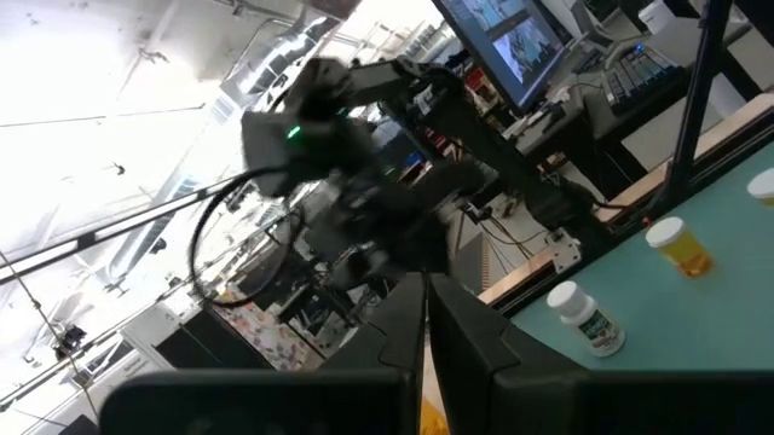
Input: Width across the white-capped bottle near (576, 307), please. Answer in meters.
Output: 0.038 m.
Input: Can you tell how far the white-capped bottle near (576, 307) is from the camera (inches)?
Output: 18.8 in.
